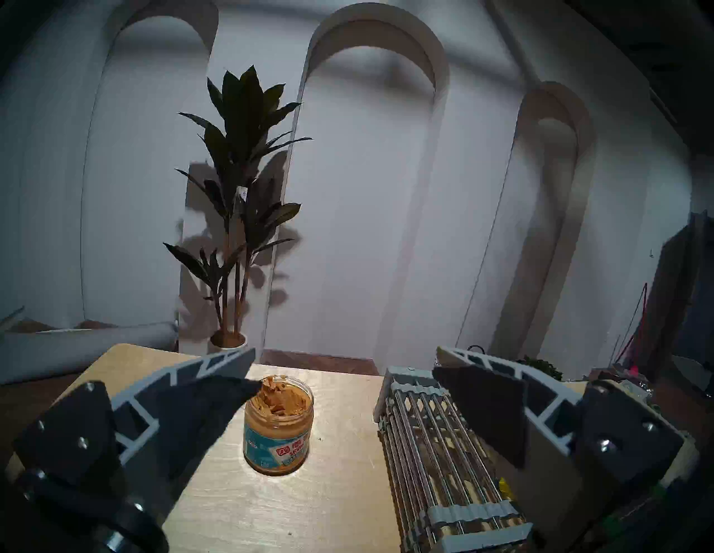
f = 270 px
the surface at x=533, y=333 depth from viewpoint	2.06 m
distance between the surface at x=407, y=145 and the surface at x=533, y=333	1.76 m
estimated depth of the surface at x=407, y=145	1.63 m
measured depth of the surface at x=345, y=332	1.90 m
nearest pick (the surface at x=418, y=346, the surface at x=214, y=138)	The surface at x=214, y=138
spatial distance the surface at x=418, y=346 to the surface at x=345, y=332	0.51 m
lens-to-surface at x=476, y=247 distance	1.67 m
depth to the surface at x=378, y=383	0.48 m
